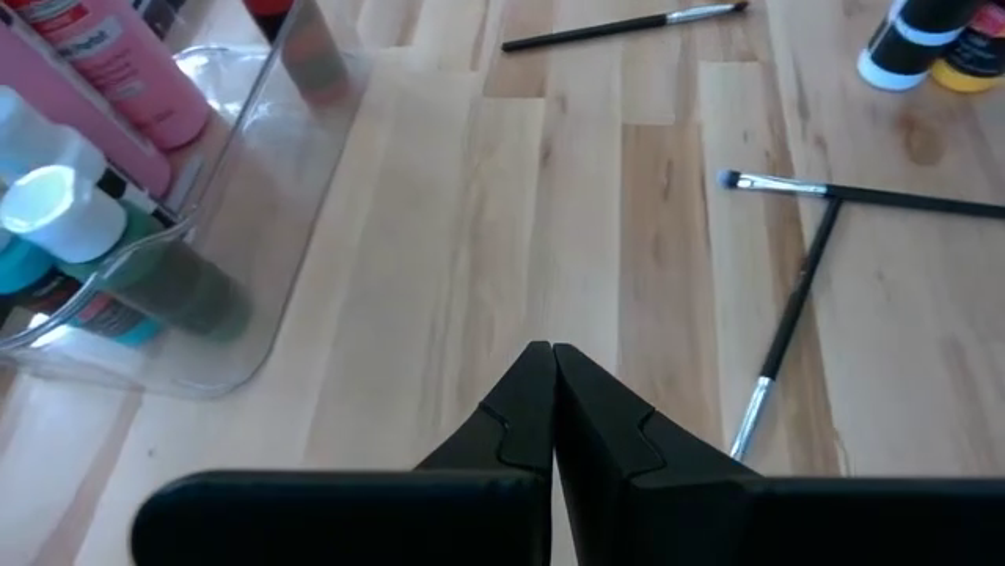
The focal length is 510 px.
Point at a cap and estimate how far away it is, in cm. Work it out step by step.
Pixel: (57, 211)
Edge pixels: (44, 249), (83, 178)
Apparent span = √((83 − 44)² + (249 − 178)²) = 81 px
Physical span ≈ 2.6 cm
Distance from the camera = focal length × physical span ÷ apparent span = 510 × 2.6 ÷ 81 = 16.4 cm
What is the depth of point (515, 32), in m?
0.326
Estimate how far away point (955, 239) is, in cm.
23.6
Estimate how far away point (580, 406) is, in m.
0.077
